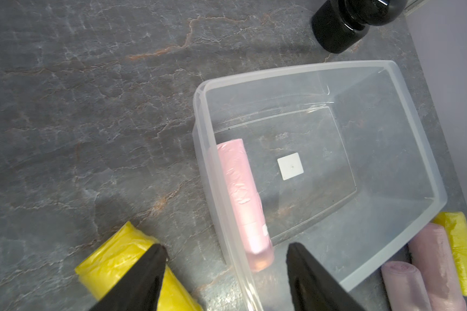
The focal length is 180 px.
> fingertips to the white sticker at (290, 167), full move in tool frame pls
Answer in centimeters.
right 10.1 cm, down 5.7 cm, forward 17.0 cm
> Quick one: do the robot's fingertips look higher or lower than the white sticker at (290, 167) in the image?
lower
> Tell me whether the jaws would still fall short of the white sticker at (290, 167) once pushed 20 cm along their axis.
nope
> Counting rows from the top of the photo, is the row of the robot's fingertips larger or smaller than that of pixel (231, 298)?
smaller
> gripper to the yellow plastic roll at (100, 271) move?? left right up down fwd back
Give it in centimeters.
left 9.3 cm, down 5.2 cm, forward 2.3 cm
